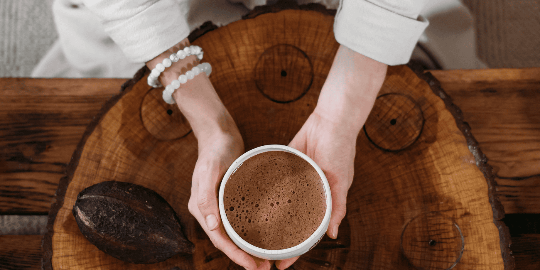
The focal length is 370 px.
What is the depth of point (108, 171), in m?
0.441
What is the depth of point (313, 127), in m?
0.421
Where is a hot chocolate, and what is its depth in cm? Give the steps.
Pixel: (275, 200)
Edges: (223, 200), (325, 199)
Size in the image = √((325 − 223)² + (200 − 199)²) = 102 px
Real size ≈ 9.7 cm
Distance from the camera = focal length × real size / size in the image = 370 × 9.7 / 102 = 35.2 cm
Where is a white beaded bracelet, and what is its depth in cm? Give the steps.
Pixel: (171, 61)
Edges: (147, 80), (198, 46)
Size in the image = √((198 − 147)² + (80 − 46)²) = 61 px
Real size ≈ 7.0 cm
Distance from the camera = focal length × real size / size in the image = 370 × 7.0 / 61 = 42.5 cm
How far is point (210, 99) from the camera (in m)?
0.436
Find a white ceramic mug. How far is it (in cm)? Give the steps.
Pixel: (278, 252)
Edges: (255, 148), (291, 256)
Size in the image = √((291 − 255)² + (256 − 148)²) = 114 px
Real size ≈ 9.9 cm
Distance from the camera = focal length × real size / size in the image = 370 × 9.9 / 114 = 32.1 cm
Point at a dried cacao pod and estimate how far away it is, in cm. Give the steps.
Pixel: (130, 223)
Edges: (77, 200), (193, 250)
Size in the image = √((193 − 77)² + (250 − 200)²) = 126 px
Real size ≈ 13.5 cm
Distance from the camera = focal length × real size / size in the image = 370 × 13.5 / 126 = 39.6 cm
